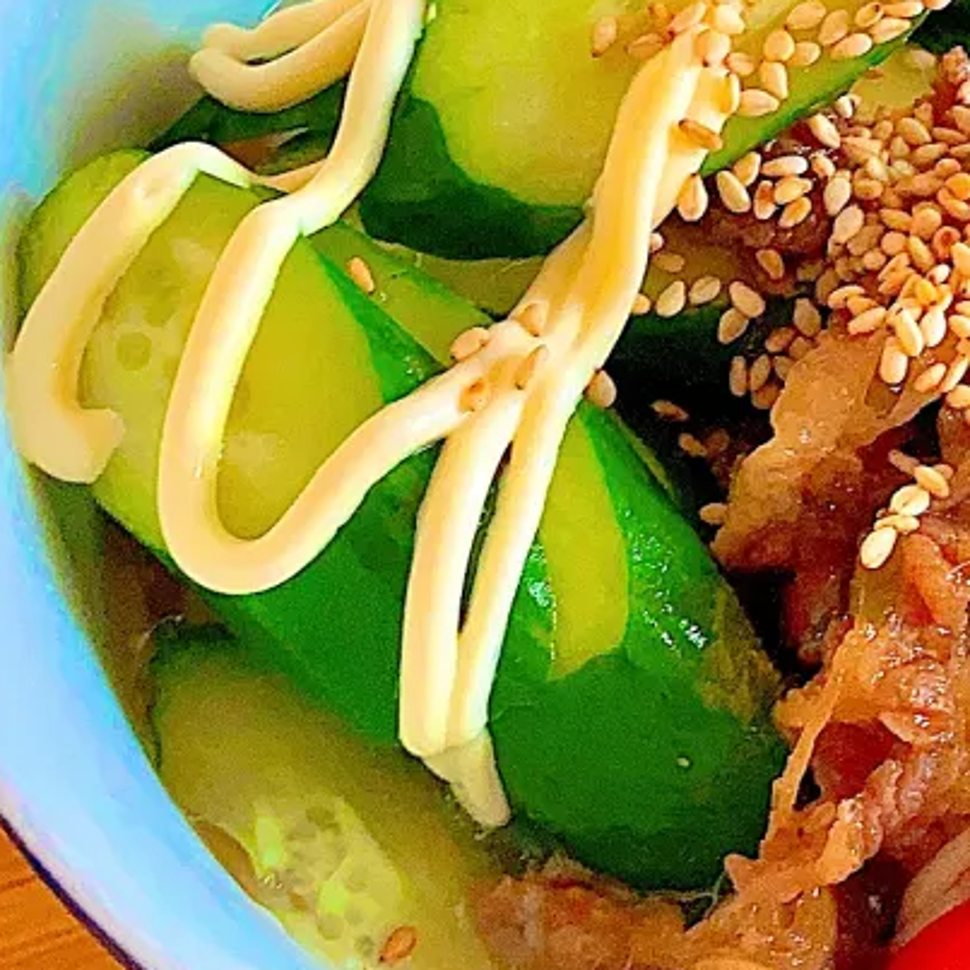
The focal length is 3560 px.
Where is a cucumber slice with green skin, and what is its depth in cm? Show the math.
Location: (590, 593)
Edges: (42, 210), (764, 824)
Apparent size = sqrt((764 - 42)**2 + (824 - 210)**2) = 948 px
Physical size ~ 6.5 cm
Depth = focal length * physical size / apparent size = 3560 * 6.5 / 948 = 24.4 cm
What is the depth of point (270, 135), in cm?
27.2
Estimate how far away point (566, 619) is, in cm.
24.0
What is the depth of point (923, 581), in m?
0.25
